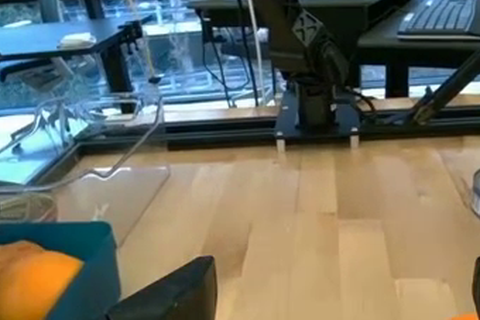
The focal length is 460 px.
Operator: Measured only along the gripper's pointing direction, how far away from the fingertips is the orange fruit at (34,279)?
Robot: Looks like 8.3 inches.
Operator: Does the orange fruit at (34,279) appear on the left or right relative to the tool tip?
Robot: Left.
